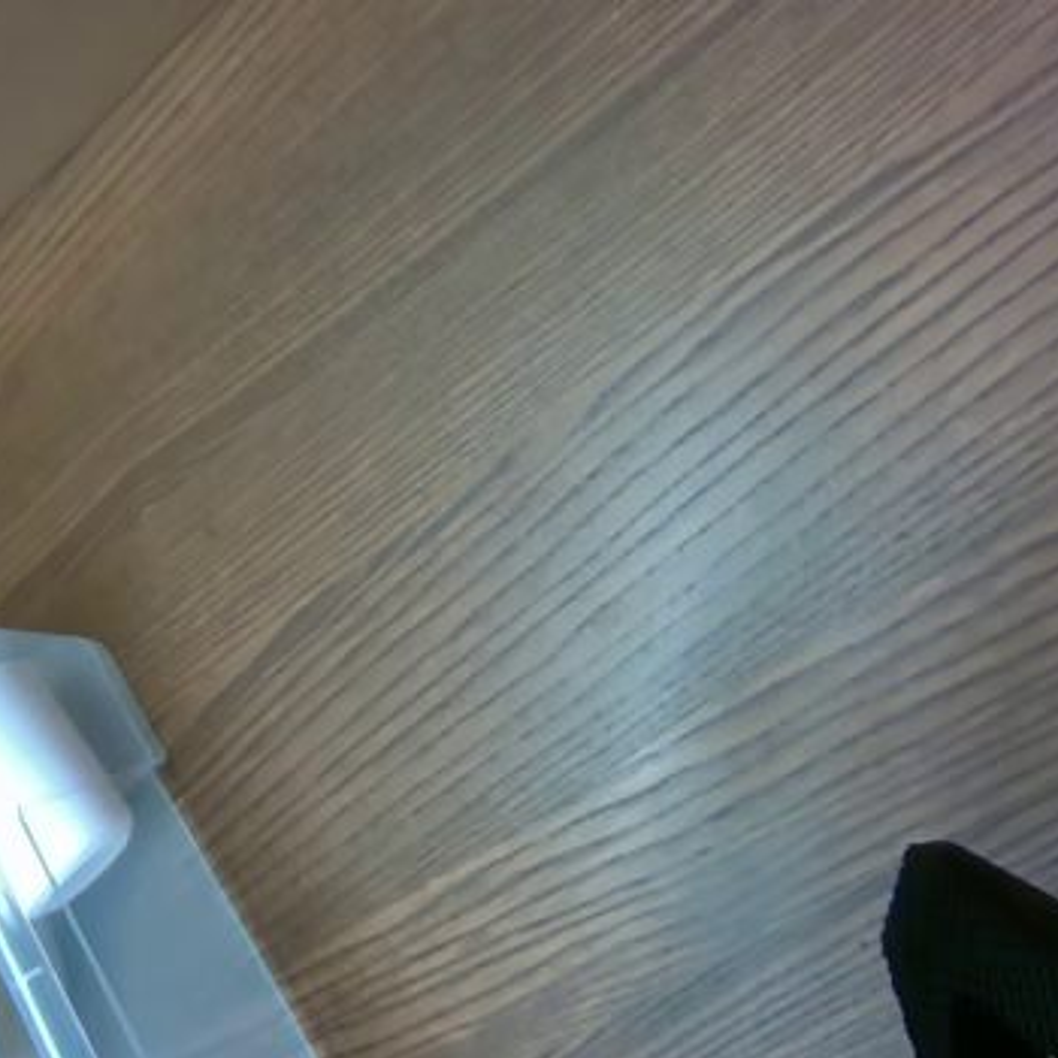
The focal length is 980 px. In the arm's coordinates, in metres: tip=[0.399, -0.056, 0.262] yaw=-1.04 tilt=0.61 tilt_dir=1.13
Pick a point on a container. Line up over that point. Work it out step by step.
Container: pixel (152, 1002)
Spot straight below the gripper: (693, 686)
Offset right in the image ~ -0.183 m
Offset up in the image ~ -0.116 m
Image right, in the arm's axes = (cos(yaw), sin(yaw)) = (cos(-1.04), sin(-1.04)) = (0.506, -0.862)
Image up, in the arm's axes = (-sin(yaw), cos(yaw)) = (0.862, 0.506)
Move = offset right * image right + offset up * image up = -0.183 * (0.506, -0.862) + (-0.116) * (0.862, 0.506) = (-0.193, 0.099) m
Target = tip + move = (0.399, -0.056) + (-0.193, 0.099) = (0.206, 0.043) m
Length of the move = sqrt((-0.193)**2 + 0.099**2) = 0.217 m
Lined up to begin with (within 0.02 m)? 0.217 >= 0.02, so no
